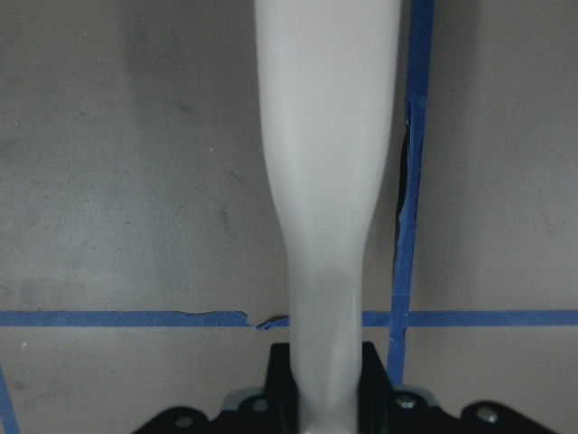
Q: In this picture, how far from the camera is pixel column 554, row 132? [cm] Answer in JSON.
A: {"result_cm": 19.6}
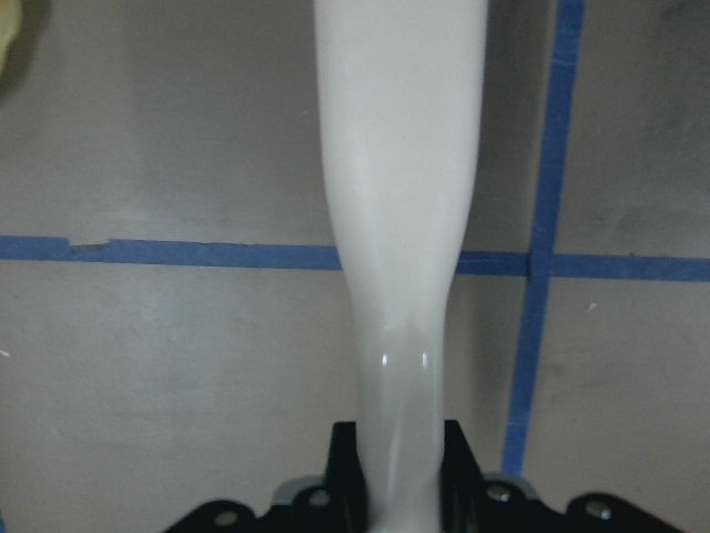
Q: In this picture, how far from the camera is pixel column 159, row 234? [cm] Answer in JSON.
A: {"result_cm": 20.4}
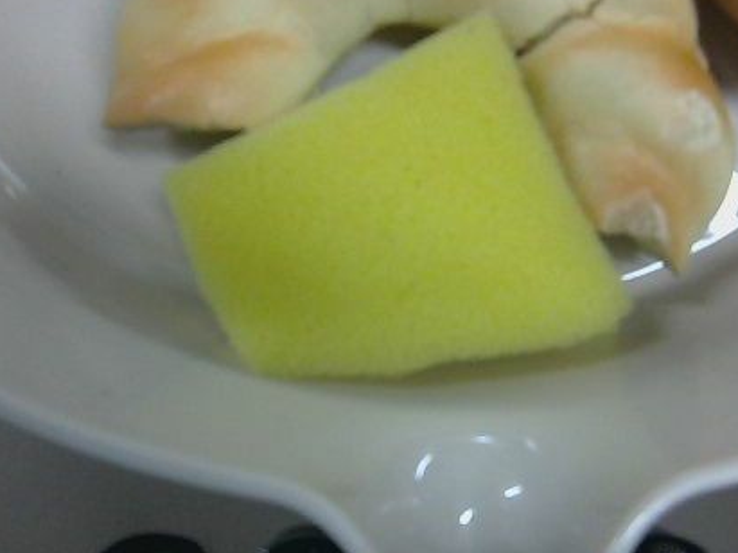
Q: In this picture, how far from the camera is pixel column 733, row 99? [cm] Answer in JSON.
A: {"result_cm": 16.7}
